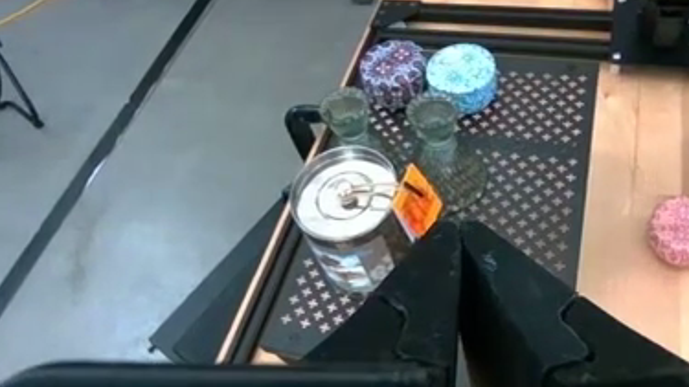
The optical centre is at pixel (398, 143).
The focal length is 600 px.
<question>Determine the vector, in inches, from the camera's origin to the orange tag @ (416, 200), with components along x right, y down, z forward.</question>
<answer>(0.5, 1.5, 16.1)</answer>
